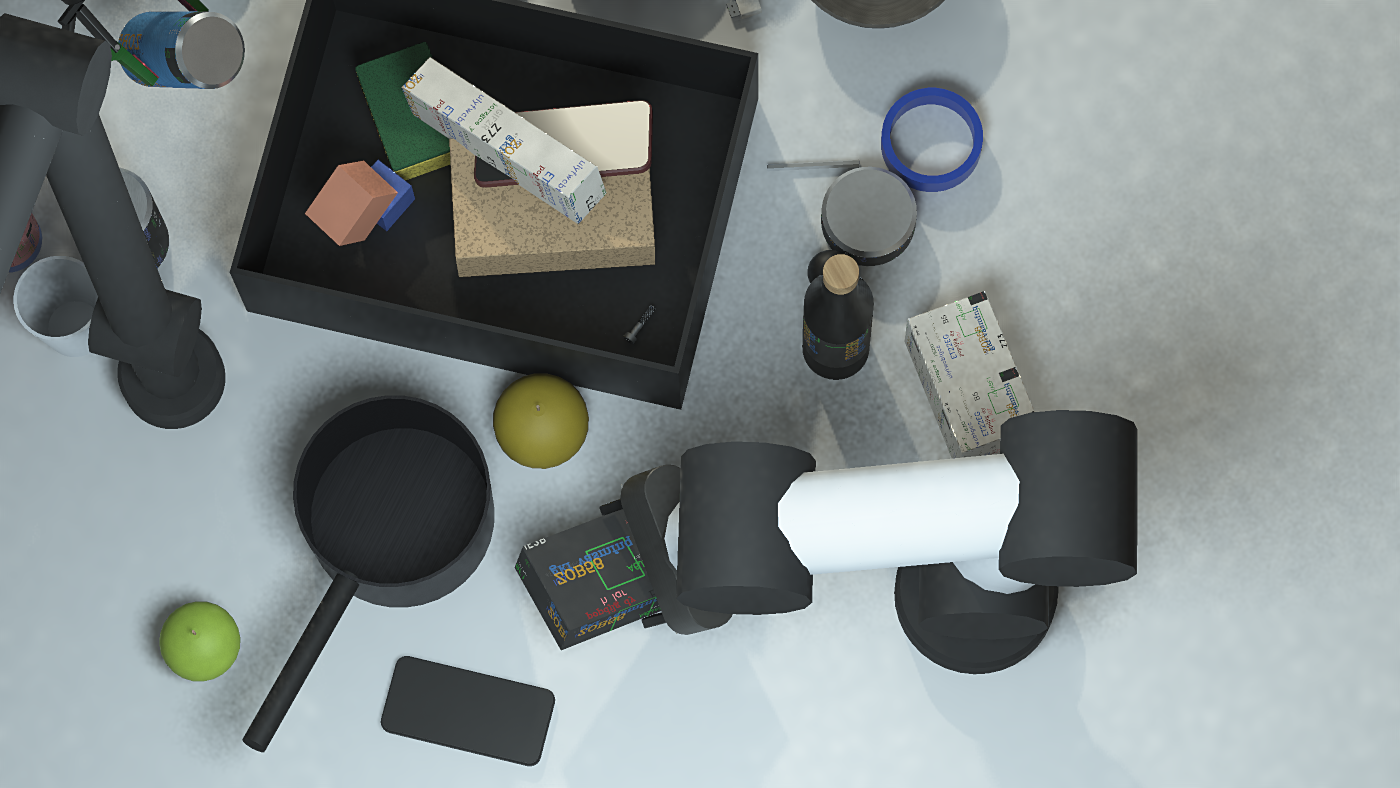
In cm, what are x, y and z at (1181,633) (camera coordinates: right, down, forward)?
(42.0, 20.9, 342.7)

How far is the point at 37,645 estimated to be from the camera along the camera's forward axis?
3.439 meters

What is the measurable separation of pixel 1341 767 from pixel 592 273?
79.0 centimetres

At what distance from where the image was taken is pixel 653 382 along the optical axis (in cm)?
341.9

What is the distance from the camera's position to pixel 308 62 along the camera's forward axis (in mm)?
3514

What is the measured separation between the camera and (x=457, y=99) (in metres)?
3.422

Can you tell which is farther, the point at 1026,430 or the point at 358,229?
the point at 358,229

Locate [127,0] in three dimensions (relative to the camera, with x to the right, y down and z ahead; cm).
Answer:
(-52.4, -36.0, 359.7)

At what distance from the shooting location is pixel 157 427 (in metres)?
3.490

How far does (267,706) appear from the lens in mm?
3301

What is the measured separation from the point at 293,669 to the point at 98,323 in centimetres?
33.4

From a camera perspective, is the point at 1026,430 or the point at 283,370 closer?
the point at 1026,430

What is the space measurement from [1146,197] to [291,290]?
30.36 inches

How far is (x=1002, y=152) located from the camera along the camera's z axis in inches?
139.60

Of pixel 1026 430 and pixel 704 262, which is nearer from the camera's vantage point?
pixel 1026 430

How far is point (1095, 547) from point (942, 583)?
0.250 meters

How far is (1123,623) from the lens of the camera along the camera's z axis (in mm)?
3430
